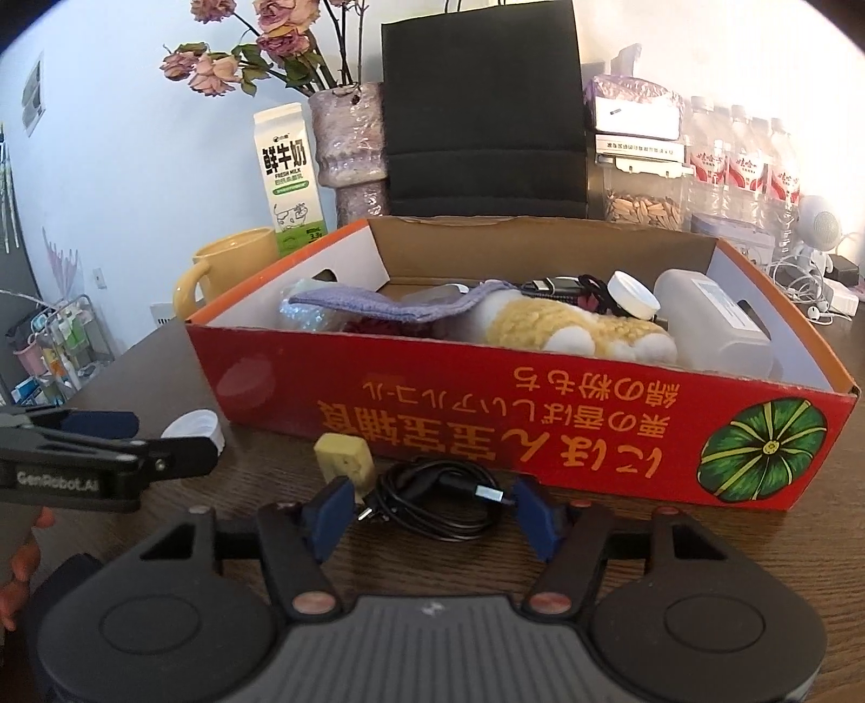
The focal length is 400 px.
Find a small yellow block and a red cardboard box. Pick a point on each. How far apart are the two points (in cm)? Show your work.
Small yellow block: pixel (344, 455), depth: about 15.8 cm
Red cardboard box: pixel (599, 425), depth: about 14.0 cm
Difference in the image plane: about 9.8 cm
Depth difference = 15.8 - 14.0 = 1.8 cm
Total distance = sqrt(difference in the image plane^2 + depth difference^2) = sqrt(9.8^2 + 1.8^2) = 10.0 cm
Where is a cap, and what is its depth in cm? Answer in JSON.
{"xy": [635, 298], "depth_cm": 18.1}
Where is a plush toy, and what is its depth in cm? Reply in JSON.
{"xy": [512, 320], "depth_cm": 17.2}
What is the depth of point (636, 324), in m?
0.176
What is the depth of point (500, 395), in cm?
14.7
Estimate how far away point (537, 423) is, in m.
0.149
